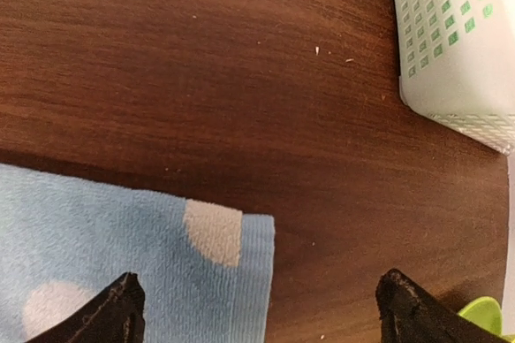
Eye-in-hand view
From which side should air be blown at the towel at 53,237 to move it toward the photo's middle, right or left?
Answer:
Left
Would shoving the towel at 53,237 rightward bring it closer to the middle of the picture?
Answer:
Yes
